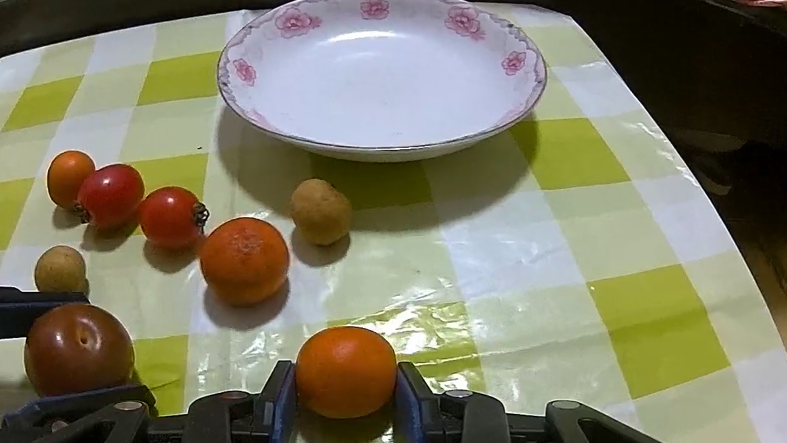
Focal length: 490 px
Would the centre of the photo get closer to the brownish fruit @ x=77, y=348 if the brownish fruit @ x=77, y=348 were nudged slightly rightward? yes
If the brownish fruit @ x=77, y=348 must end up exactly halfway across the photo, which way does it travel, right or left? right
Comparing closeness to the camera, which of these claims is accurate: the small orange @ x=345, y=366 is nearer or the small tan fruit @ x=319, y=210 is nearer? the small orange is nearer
